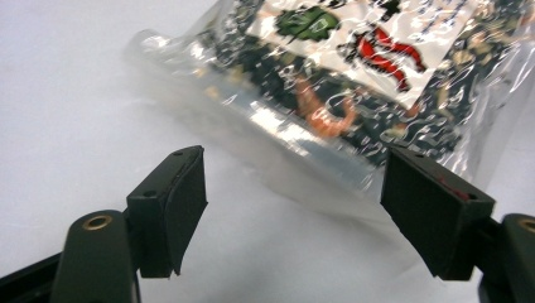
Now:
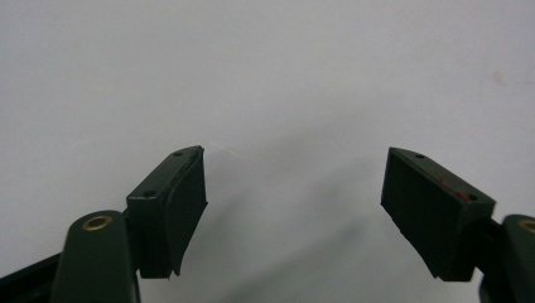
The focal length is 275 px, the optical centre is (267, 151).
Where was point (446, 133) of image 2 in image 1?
hidden
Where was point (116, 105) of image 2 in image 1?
[169, 134]
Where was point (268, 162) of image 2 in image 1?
[297, 193]
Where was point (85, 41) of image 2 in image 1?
[144, 77]
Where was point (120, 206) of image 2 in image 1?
hidden
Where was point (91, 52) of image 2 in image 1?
[149, 87]
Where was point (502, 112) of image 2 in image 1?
[493, 168]
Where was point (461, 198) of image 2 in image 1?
on the gripper
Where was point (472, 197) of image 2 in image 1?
on the gripper
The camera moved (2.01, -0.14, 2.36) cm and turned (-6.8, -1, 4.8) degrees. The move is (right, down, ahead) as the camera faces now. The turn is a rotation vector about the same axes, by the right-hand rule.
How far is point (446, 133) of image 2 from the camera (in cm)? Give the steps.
Same point in image 1: hidden, so can't triangulate
Estimated depth ≈ 13.9 cm
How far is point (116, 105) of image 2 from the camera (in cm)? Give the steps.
Same point in image 1: (169, 134)
Lens distortion: small
With the camera's turn undone = (169, 134) rotated by (6.8, 1, -4.8) degrees = (171, 109)
Disparity in x = 171 - 116 = 55 px
Pixels from centre = 171 - 267 = -96 px
Depth = (focal length * move right - pixels from centre * move ahead) / disparity = (275 * 2.01 - (-96) * 2.36) / 55 = (552.75 - (-226.56)) / 55 = 779.31 / 55 = 14.2 cm
